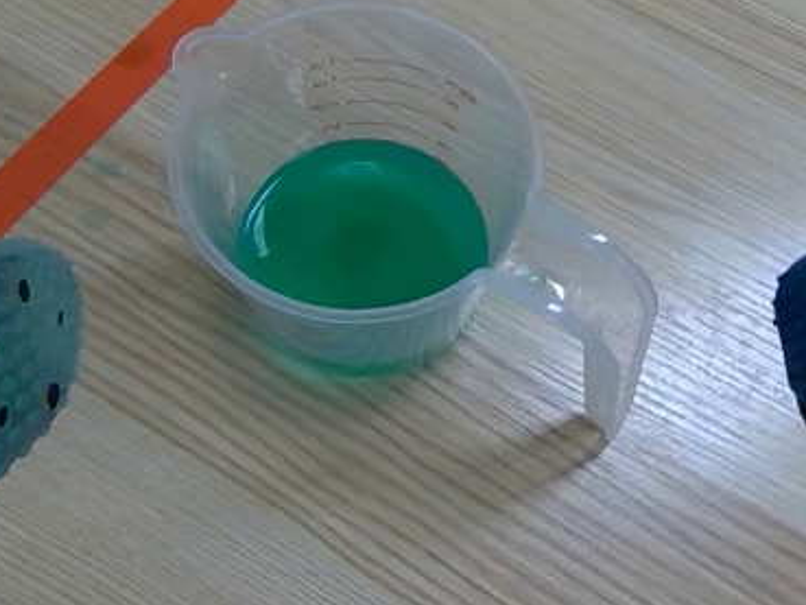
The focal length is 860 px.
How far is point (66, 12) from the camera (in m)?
0.330
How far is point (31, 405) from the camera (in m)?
0.100
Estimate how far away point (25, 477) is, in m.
0.257
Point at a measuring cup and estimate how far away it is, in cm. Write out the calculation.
Pixel: (335, 70)
Opposite edges: (367, 372), (454, 29)
Span in pixels = √((454 - 367)² + (372 - 29)²) = 354 px
True span ≈ 10.9 cm
Distance from the camera = focal length · true span / span in pixels = 860 · 10.9 / 354 = 26.5 cm
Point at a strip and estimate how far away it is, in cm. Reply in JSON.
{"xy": [79, 125], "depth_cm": 30.9}
